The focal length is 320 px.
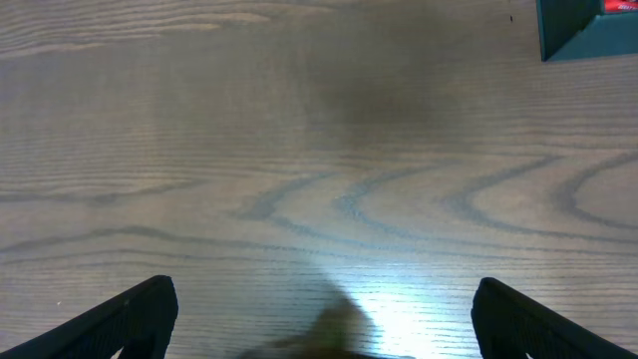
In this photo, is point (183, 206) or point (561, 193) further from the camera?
point (183, 206)

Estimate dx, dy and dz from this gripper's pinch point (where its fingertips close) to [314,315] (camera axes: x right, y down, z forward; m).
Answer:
(-0.006, 0.105, 0.236)

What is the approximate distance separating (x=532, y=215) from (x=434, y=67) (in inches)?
6.89

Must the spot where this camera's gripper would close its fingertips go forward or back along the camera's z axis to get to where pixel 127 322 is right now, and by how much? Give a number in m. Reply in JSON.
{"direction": "back", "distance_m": 0.019}

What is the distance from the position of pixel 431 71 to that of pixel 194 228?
1.004 feet

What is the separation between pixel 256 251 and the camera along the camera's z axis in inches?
13.67

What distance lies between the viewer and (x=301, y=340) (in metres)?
0.332

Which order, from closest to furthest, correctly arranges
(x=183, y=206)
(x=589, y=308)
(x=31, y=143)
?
(x=589, y=308)
(x=183, y=206)
(x=31, y=143)

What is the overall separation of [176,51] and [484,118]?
354 mm

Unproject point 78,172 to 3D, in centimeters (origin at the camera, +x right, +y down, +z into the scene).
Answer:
(-29.8, -1.0, 39.3)

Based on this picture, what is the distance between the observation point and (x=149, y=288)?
0.086m

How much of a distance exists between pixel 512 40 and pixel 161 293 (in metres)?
0.374

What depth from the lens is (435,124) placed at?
328mm

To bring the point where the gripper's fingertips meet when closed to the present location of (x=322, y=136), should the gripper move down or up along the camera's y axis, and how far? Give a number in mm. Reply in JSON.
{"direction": "up", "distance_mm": 81}

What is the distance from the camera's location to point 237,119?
36.4 cm

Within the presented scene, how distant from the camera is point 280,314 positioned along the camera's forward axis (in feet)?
1.108

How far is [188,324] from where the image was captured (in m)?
0.353

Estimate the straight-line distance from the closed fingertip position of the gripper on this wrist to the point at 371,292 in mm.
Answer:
248

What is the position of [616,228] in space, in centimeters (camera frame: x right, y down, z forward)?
(27.1, 4.5, 29.4)

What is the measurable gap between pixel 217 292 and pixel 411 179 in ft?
0.784

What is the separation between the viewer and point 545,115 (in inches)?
12.28

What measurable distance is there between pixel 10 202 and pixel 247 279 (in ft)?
1.081

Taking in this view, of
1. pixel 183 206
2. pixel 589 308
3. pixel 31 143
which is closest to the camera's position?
pixel 589 308

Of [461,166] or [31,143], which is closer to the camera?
[461,166]

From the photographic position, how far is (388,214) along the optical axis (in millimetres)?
328

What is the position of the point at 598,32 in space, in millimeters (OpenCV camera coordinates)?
(221, -118, 256)

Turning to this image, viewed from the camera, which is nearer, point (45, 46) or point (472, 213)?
point (472, 213)
